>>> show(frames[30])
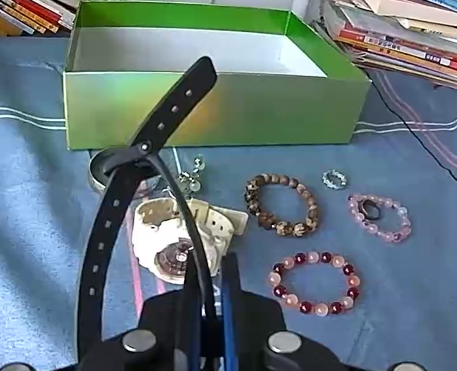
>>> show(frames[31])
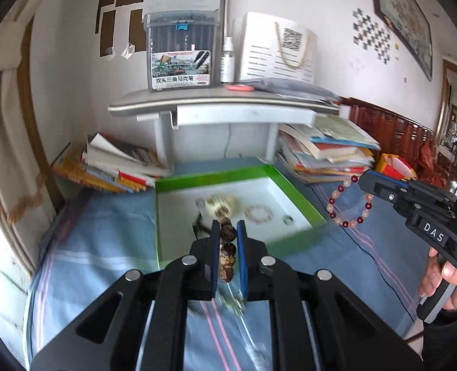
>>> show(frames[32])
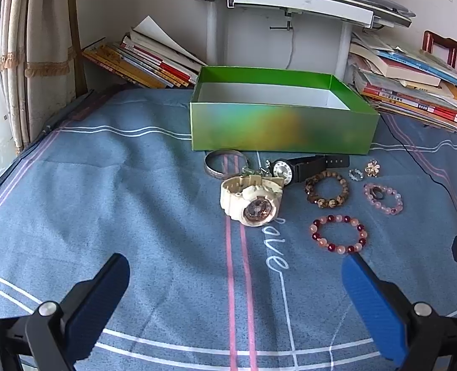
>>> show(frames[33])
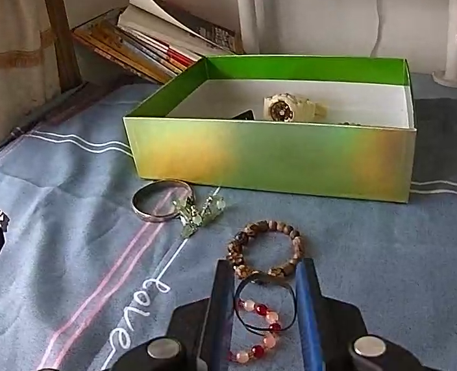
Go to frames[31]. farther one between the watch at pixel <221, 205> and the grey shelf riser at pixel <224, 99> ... the watch
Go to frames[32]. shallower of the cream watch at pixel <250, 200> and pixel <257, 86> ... the cream watch at pixel <250, 200>
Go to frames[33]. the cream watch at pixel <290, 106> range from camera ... 0.452 metres
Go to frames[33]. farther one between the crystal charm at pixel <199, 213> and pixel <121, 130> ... pixel <121, 130>
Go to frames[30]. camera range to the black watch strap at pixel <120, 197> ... 0.116 metres
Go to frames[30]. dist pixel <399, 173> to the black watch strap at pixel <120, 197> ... 0.330 metres
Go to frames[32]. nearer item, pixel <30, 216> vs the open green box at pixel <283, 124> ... pixel <30, 216>
